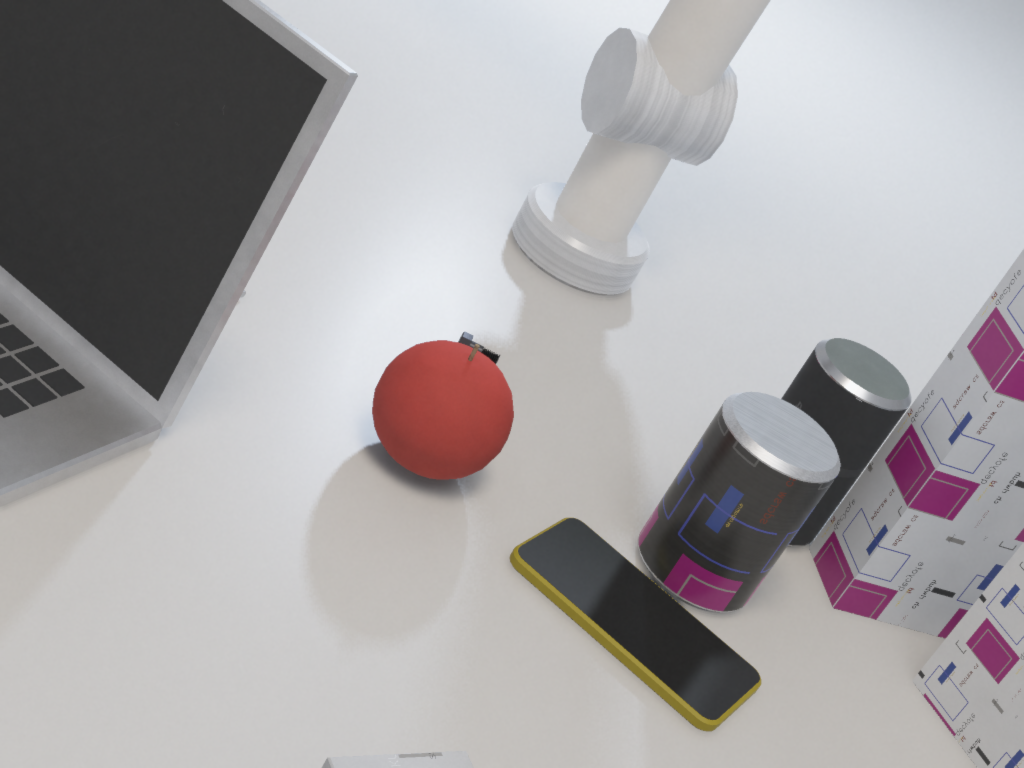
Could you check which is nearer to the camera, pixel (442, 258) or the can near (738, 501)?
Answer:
It's the can near (738, 501).
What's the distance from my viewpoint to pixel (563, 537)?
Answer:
Around 36.8 in.
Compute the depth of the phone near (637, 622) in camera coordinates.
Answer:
The depth is 35.5 in.
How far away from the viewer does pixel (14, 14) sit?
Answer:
Somewhere near 33.6 in.
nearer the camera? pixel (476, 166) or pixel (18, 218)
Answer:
Should be pixel (18, 218).
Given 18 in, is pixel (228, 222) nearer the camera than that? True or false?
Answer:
false
